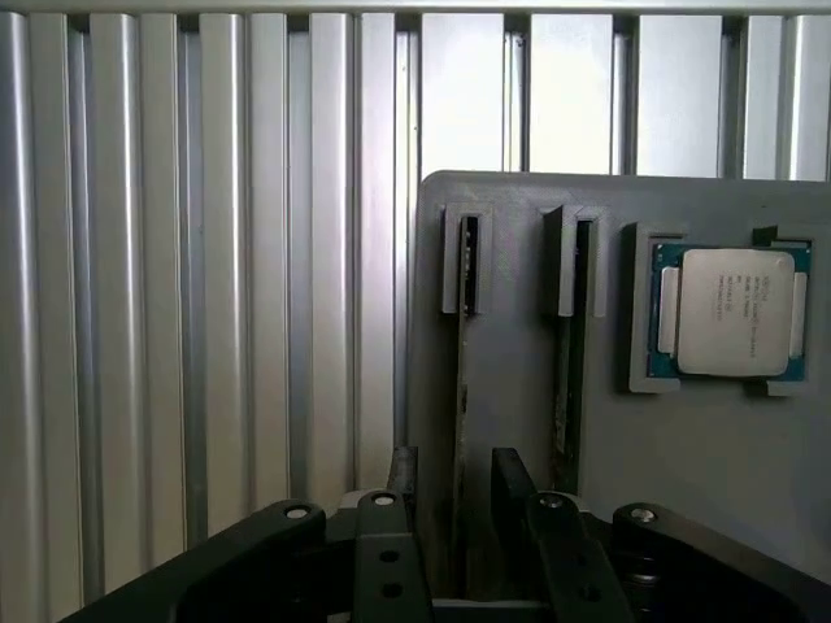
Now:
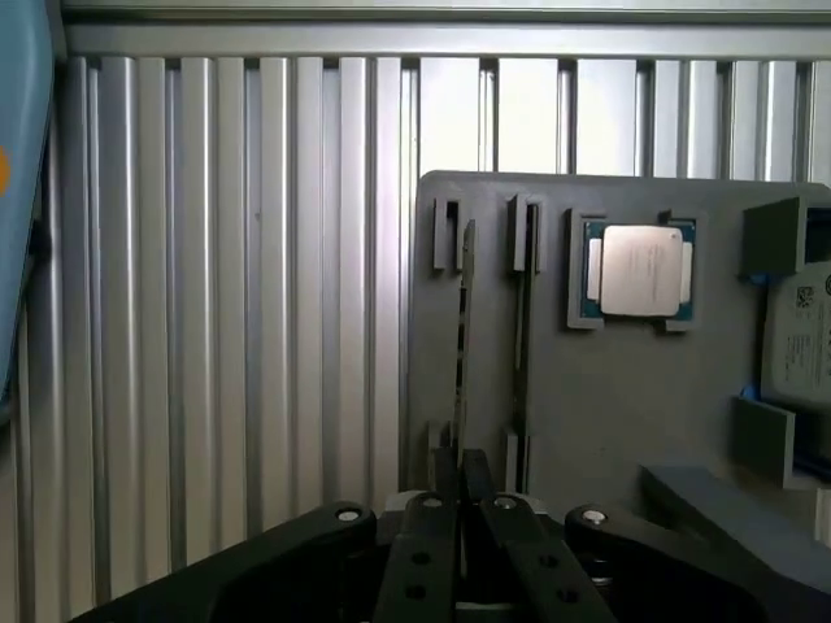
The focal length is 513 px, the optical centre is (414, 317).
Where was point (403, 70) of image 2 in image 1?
[398, 30]
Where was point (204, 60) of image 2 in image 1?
[122, 17]
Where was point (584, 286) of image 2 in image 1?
[654, 333]
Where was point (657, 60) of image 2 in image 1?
[751, 15]
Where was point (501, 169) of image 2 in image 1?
[534, 167]
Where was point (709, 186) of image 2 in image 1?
[827, 192]
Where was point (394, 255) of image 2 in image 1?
[385, 286]
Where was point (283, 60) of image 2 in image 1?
[232, 17]
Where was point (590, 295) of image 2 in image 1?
[661, 346]
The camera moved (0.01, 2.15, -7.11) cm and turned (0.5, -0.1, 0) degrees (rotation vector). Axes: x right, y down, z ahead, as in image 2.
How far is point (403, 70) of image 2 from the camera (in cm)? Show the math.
Same point in image 1: (398, 30)
Lens distortion: small
Without the rotation = (398, 30) rotated by (-0.5, 0.1, 0) degrees = (399, 36)
Shift in y = 36 − 70 = -34 px
Pixels from centre = 36 − 317 = -281 px
Depth = (focal length × move down − pixels from centre × move ahead) / shift = (513 × 2.15 − (-281) × (-7.11)) / (-34) = (1102.95 − 1997.91) / (-34) = -894.96 / (-34) = 26.3 cm
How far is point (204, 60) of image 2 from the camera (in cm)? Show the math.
Same point in image 1: (122, 17)
Lens distortion: small
Without the rotation = (122, 17) rotated by (-0.5, 0.1, 0) degrees = (125, 23)
Shift in x = 125 − 204 = -79 px
Pixels from centre = 125 − 414 = -289 px
Depth = (focal length × move right − pixels from centre × move ahead) / shift = (513 × 0.01 − (-289) × (-7.11)) / (-79) = (5.13 − 2054.79) / (-79) = -2049.66 / (-79) = 25.9 cm
